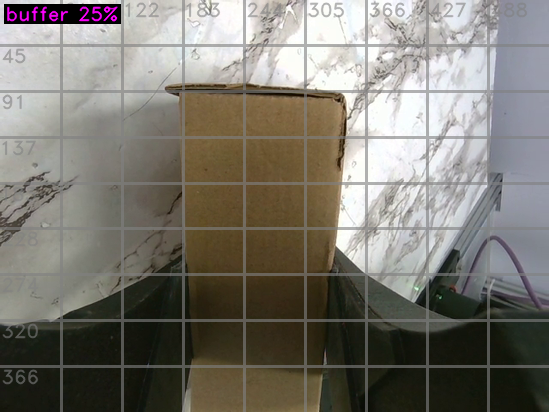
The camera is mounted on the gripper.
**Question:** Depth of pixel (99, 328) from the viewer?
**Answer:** 61 millimetres

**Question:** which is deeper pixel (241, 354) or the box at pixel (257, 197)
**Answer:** pixel (241, 354)

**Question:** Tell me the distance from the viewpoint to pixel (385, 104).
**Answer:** 294 millimetres

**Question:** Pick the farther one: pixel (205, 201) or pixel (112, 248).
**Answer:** pixel (112, 248)

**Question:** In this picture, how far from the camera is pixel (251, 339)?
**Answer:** 121 millimetres

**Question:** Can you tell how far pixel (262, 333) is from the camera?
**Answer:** 120 millimetres

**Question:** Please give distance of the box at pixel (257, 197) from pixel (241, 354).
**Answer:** 61 millimetres

